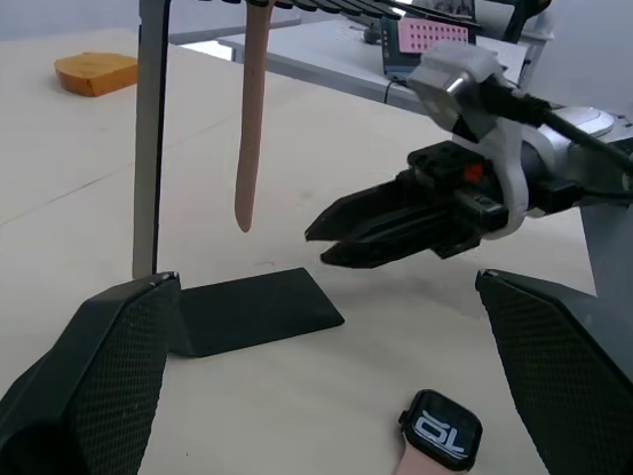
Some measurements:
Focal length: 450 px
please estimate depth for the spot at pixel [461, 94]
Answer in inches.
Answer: 8.5 in
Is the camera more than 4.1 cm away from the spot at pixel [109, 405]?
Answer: yes
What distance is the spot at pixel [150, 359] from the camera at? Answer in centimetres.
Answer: 8.2 cm
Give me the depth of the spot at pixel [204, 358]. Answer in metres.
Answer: 0.229 m
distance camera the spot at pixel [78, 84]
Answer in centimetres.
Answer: 48.3 cm
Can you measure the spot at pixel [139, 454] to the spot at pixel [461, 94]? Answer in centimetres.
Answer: 20.3 cm
